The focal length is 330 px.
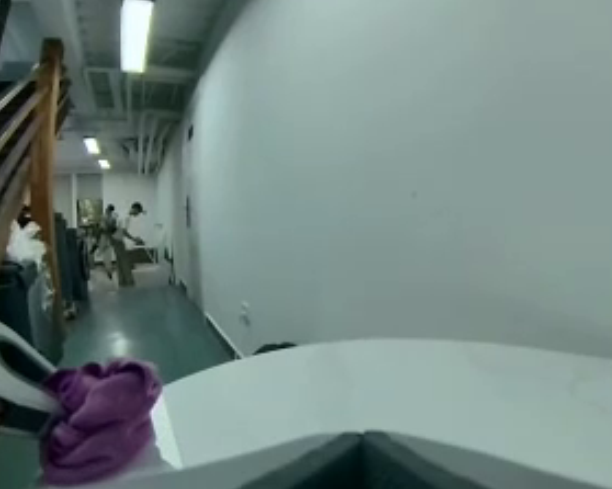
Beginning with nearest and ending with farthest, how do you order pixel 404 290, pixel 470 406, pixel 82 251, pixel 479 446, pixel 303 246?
1. pixel 479 446
2. pixel 470 406
3. pixel 404 290
4. pixel 303 246
5. pixel 82 251

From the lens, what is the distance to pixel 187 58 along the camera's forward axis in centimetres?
310.1

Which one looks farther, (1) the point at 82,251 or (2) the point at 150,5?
(1) the point at 82,251

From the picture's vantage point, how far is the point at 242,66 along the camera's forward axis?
1735 mm

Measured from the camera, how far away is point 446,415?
25.2 centimetres

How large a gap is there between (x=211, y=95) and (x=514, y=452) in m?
2.689

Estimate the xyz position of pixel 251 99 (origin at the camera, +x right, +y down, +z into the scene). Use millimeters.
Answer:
(-280, -706, 1578)

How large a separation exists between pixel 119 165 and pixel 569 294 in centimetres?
500.1

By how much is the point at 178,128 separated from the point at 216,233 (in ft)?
7.599

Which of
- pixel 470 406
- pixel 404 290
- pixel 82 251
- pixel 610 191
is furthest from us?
pixel 82 251

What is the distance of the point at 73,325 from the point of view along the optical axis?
2.647 m

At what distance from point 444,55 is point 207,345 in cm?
221.9

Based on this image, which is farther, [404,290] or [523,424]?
[404,290]

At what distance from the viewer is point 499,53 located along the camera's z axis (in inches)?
18.29

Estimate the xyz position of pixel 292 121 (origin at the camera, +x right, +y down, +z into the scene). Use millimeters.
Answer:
(-55, -443, 1174)

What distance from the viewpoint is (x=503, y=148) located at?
1.557ft

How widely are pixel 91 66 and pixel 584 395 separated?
400.0 centimetres

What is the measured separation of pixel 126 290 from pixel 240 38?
124.56 inches

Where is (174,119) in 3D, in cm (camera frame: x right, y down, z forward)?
(-164.6, -153.4, 395.9)

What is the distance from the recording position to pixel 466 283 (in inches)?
21.65

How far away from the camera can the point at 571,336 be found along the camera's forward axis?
0.373 meters

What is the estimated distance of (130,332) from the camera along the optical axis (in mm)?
2514

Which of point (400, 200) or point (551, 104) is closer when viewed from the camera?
point (551, 104)
